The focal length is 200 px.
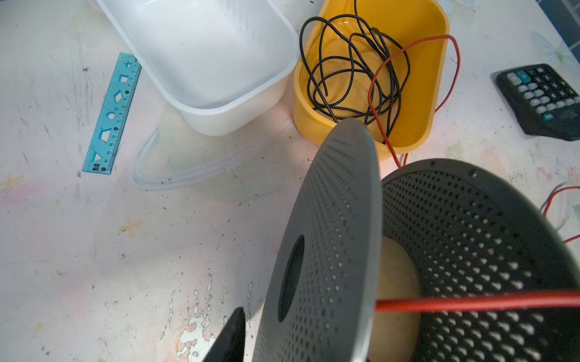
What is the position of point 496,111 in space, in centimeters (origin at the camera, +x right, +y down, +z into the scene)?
(35.6, -13.4, 33.8)

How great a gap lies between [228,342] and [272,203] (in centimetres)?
18.7

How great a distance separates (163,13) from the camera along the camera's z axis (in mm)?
291

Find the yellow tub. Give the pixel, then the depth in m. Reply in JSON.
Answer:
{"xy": [308, 125], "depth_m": 0.242}

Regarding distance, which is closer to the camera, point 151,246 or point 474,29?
point 151,246

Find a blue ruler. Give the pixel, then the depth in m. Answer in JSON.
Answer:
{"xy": [111, 116], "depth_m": 0.253}

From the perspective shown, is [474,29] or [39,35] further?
[474,29]

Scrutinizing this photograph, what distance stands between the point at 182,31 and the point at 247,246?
0.979 feet

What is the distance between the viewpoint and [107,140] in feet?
0.807

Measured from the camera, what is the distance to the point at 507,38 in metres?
0.383

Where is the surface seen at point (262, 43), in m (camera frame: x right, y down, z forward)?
(-0.028, -0.203, 0.285)

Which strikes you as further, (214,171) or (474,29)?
(474,29)

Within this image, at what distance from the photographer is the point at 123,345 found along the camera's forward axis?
8.01 inches

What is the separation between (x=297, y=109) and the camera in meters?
0.244

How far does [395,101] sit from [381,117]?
0.038 meters

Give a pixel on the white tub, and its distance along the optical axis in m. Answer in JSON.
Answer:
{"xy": [220, 122], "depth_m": 0.224}

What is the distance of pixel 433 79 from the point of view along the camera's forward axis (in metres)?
0.252

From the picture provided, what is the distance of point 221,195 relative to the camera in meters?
0.249

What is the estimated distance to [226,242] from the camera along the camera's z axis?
0.238 meters

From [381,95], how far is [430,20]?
11.5 centimetres
